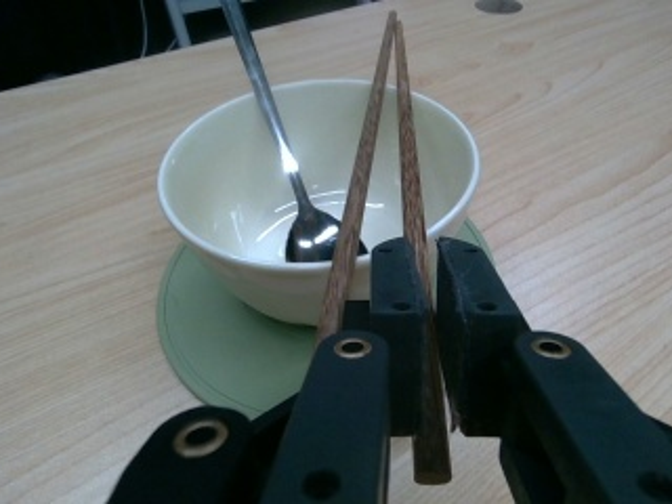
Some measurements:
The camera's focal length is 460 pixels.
Q1. What's the range from the camera to the cream bowl at x=238, y=190 (mm)? Just the number.
A1. 221

Q2. What's the range from the camera to pixel x=330, y=87 (mm)? Just the number.
A2. 218

Q3. What's the range from the camera to the shiny silver spoon at x=311, y=234 (mm)? Just the number.
A3. 197

Q4. What's the range from the camera to pixel x=244, y=330 (mm)? Just the number.
A4. 204

Q5. What's the range from the camera to the mat at x=217, y=339 (mm)? Just the number.
A5. 203

Q6. What's the range from the camera to pixel x=467, y=421 (mm)? Just the number.
A6. 78

Q7. what depth is pixel x=477, y=297 at
[mm] Just the number.
A7. 79

